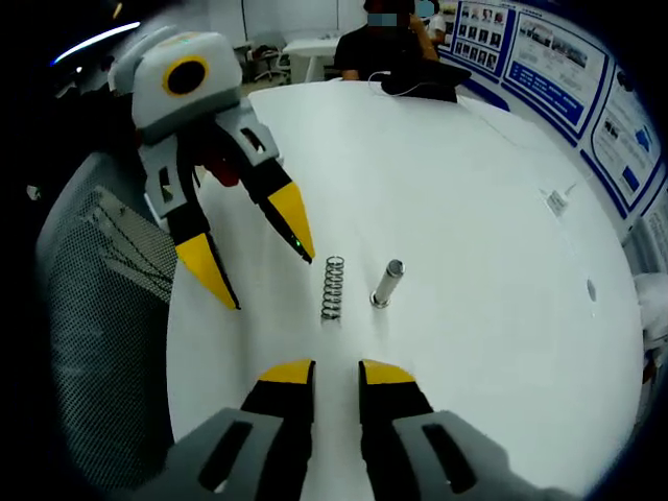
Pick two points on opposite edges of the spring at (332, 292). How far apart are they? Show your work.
Physical span ≈ 5.6 cm
Endpoints: (330, 320), (335, 255)
Span in the image = √((335 - 330)² + (320 - 255)²) = 65 px
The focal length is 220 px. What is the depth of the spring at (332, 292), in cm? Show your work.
Depth = focal length × physical span / span in the image = 220 × 5.6 / 65 = 19.0 cm
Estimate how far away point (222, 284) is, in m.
0.109
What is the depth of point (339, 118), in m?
0.336
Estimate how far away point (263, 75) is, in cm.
261.1
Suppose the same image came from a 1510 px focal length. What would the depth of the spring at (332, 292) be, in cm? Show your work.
Depth = focal length × physical span / span in the image = 1510 × 5.6 / 65 = 130.1 cm
